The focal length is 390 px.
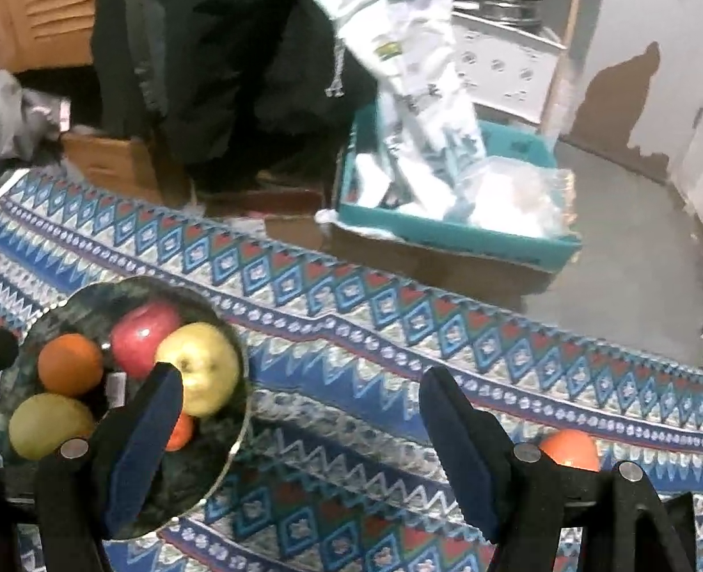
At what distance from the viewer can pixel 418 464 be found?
0.298 metres

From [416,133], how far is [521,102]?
29.1 cm

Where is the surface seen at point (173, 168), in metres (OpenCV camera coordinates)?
(-0.422, -0.283, 0.846)

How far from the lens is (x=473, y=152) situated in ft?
1.898

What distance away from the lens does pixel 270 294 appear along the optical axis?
38.2 cm

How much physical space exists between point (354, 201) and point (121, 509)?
534mm

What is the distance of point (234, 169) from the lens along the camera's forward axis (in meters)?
0.821

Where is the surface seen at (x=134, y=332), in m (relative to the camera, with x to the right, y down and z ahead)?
(-0.172, 0.039, 0.282)

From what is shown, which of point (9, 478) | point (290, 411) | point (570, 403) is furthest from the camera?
point (570, 403)

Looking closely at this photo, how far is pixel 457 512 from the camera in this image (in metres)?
0.279

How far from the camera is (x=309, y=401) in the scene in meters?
0.300

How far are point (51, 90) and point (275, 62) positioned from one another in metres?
0.715

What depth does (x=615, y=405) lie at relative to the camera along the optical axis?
0.336m

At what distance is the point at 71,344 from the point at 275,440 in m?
0.195

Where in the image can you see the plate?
(181, 484)

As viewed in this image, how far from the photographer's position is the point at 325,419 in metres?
0.296

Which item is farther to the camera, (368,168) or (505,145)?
(505,145)

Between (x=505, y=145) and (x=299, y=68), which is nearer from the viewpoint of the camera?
(x=299, y=68)

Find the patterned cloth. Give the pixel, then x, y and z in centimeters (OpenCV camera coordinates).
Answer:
[348,343], at (-0.2, 4.9, 33.6)
